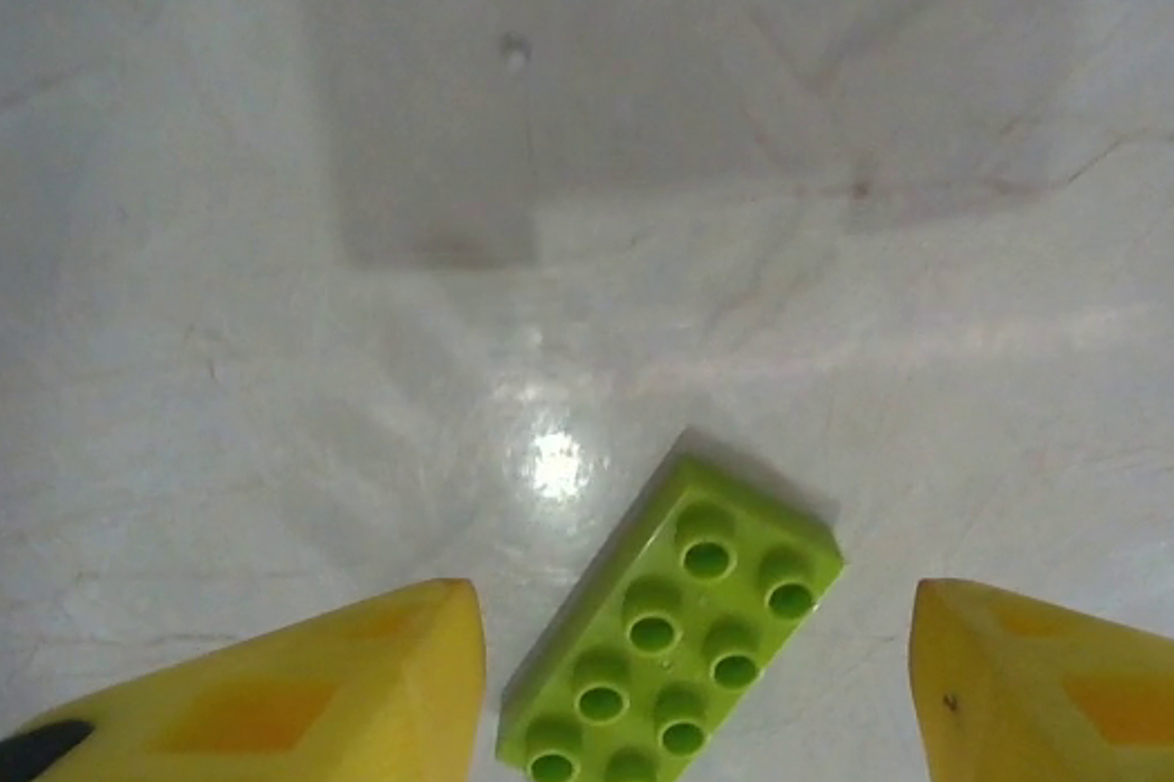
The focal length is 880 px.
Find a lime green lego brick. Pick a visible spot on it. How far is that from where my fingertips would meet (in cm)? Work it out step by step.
Where the fingertips would meet: at (695, 627), depth ≈ 9.3 cm
Lime green lego brick: at (704, 583), depth ≈ 13.8 cm
Ahead = object depth - fingertip depth = 13.8 - 9.3 = 4.5 cm
Right of the fingertips ≈ 0.2 cm
Down from the fingertips ≈ 1.0 cm
Straight-line distance = √(ahead² + right² + down²) = √(4.5² + 0.2² + 1.0²) = 4.6 cm
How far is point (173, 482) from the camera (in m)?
0.138
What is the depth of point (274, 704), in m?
0.070
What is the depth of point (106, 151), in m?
0.121
